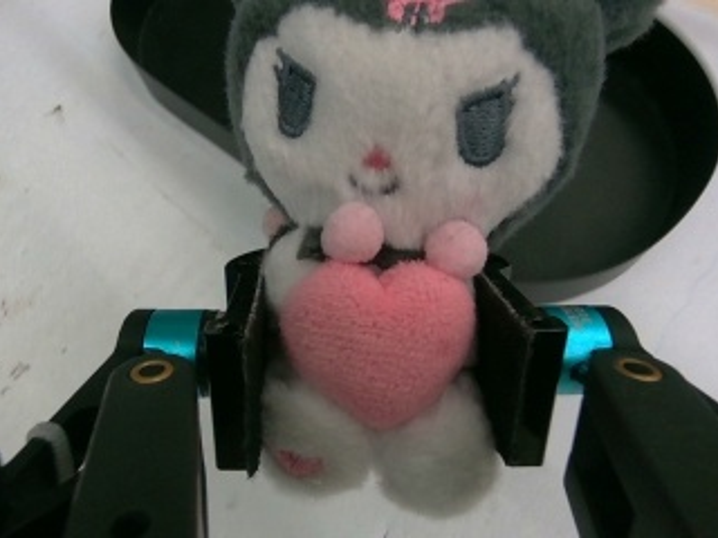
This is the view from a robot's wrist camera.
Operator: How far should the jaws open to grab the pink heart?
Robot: 1.1 in.
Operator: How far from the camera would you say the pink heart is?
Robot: 2.9 in.
